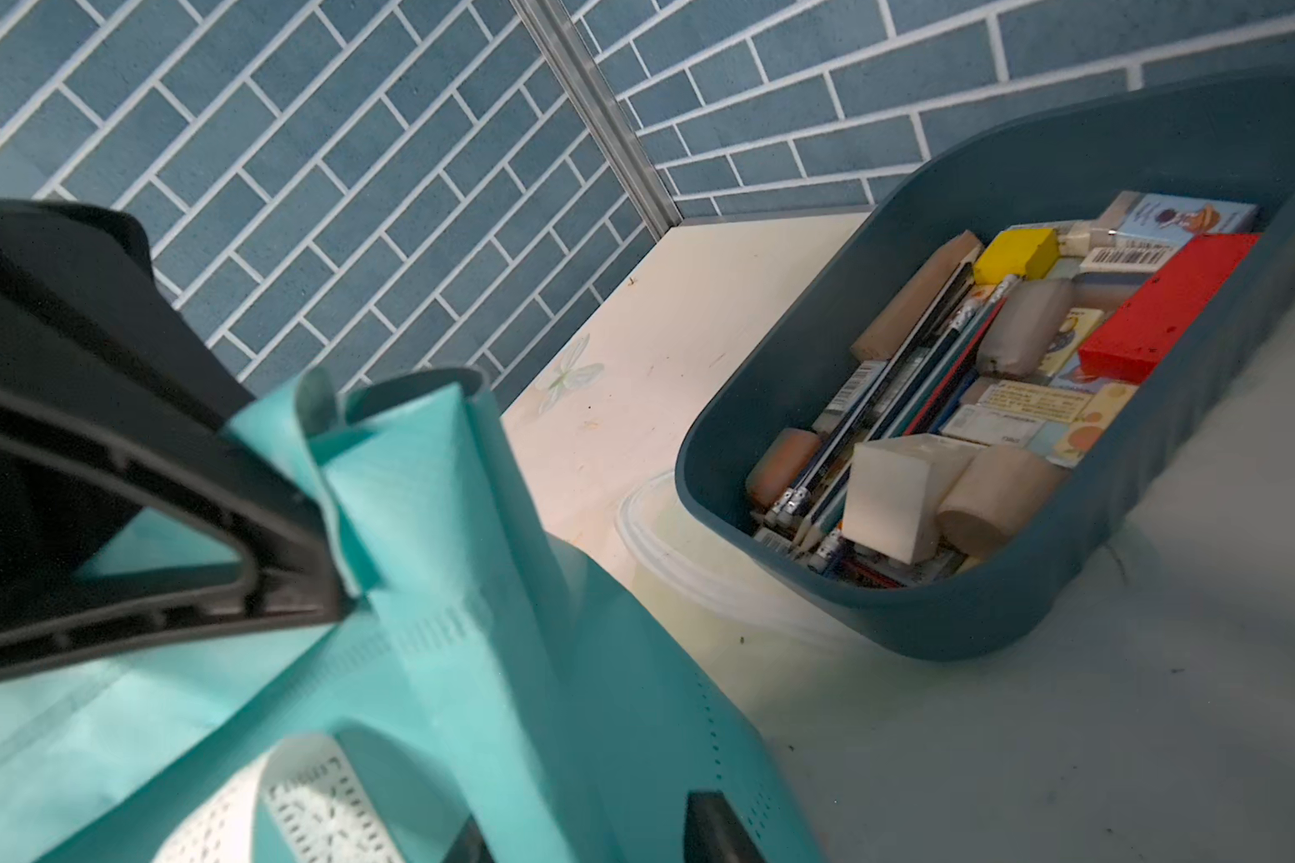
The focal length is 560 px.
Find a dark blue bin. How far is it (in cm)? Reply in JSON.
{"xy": [1252, 137], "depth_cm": 22.6}
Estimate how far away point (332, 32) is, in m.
0.565
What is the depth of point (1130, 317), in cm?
22.0
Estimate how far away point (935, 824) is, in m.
0.192
